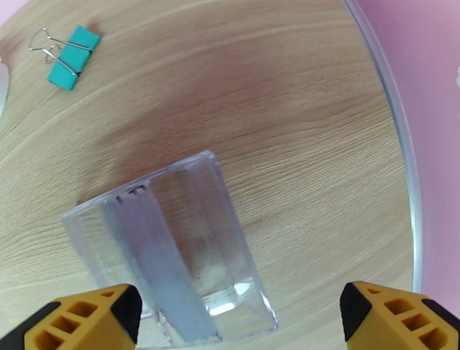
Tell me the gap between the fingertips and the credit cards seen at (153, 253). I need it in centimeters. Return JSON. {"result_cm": 4.5}
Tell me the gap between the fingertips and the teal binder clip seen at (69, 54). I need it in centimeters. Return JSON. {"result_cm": 20.4}
